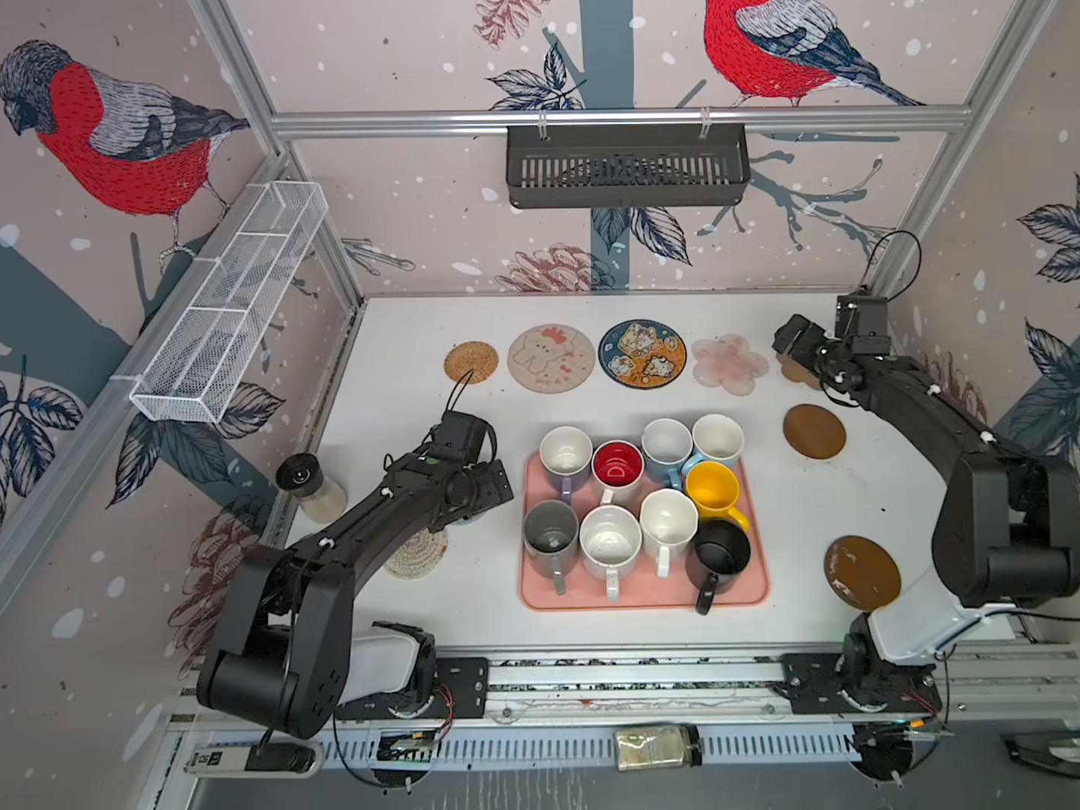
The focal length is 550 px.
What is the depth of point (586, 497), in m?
0.924
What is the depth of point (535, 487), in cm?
93.5
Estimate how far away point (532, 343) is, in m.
1.145
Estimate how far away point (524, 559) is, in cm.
85.0
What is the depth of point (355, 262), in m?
1.207
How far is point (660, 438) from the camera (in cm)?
91.7
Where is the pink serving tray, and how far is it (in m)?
(703, 543), 0.860 m
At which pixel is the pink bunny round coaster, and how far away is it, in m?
(551, 358), 1.117 m
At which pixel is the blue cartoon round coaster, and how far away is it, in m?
(646, 352), 1.126 m
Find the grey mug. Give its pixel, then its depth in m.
(552, 528), 0.870 m
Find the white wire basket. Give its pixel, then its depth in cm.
(260, 257), 86.2 cm
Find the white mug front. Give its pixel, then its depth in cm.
(610, 537), 87.1 cm
